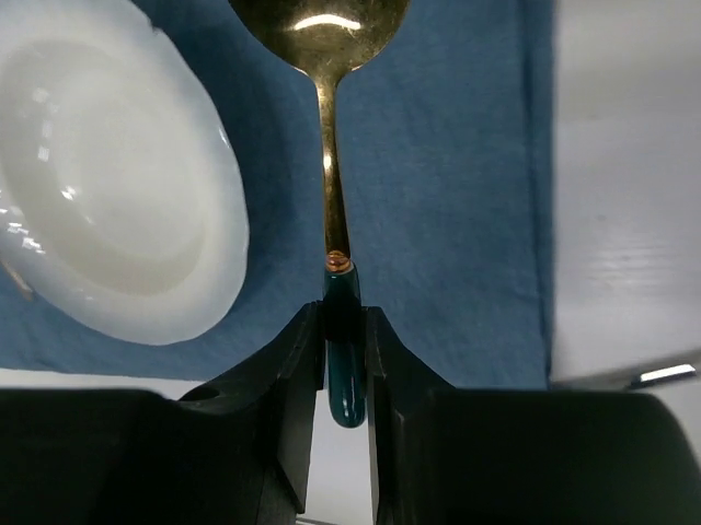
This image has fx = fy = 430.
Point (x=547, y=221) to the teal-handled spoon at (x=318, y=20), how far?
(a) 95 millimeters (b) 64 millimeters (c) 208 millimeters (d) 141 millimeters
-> d
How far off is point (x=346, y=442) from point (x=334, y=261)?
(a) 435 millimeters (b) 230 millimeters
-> b
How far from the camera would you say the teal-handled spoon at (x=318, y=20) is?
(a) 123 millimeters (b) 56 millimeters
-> a
